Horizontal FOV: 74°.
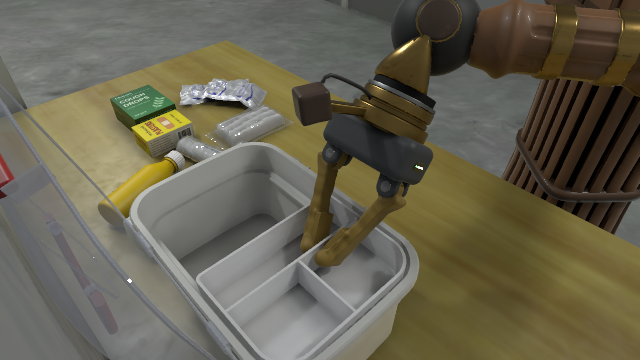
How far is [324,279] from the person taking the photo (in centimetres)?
38.6

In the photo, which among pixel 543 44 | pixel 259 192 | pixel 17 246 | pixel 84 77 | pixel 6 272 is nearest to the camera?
pixel 6 272

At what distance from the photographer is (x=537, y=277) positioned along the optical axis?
48.4 centimetres

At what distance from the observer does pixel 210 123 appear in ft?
2.36

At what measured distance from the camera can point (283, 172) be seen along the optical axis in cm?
48.5

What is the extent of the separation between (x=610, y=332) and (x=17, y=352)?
1.708ft

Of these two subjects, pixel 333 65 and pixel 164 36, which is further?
pixel 164 36

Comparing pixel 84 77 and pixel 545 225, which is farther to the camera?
pixel 84 77

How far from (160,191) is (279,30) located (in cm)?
270.8

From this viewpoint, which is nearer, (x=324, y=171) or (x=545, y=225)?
(x=324, y=171)

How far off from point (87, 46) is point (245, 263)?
2.90 meters

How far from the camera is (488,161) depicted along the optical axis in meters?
1.84

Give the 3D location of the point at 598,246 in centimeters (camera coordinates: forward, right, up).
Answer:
(51.8, 34.1, -8.1)

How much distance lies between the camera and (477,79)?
2.40 metres

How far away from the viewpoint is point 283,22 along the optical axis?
3041mm

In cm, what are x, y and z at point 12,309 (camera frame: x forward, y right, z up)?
(8.0, -5.8, -2.4)

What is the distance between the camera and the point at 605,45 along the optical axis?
301 millimetres

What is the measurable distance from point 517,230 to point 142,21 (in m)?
3.18

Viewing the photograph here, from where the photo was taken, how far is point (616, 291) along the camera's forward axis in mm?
470

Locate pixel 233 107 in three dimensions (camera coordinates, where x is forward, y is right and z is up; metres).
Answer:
(0.758, -0.155, 0.130)

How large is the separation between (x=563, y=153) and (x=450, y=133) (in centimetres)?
110.8

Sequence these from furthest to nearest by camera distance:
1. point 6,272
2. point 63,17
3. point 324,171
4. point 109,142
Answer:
1. point 63,17
2. point 109,142
3. point 324,171
4. point 6,272

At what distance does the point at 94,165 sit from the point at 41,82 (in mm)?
2181
